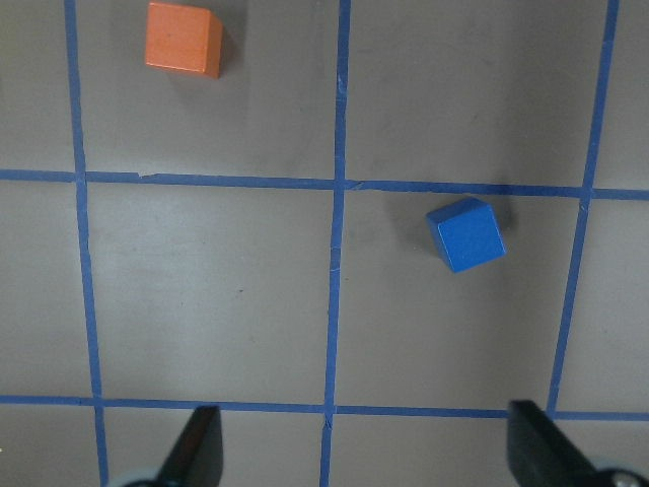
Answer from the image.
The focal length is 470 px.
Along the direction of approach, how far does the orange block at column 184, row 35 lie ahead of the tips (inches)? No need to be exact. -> 9
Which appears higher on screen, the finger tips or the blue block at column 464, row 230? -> the blue block at column 464, row 230
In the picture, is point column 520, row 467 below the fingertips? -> yes
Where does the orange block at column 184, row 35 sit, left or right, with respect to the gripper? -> left
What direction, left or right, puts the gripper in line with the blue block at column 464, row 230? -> right
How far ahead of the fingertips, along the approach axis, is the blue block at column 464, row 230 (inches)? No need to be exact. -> 10
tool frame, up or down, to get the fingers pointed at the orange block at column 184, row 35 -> up
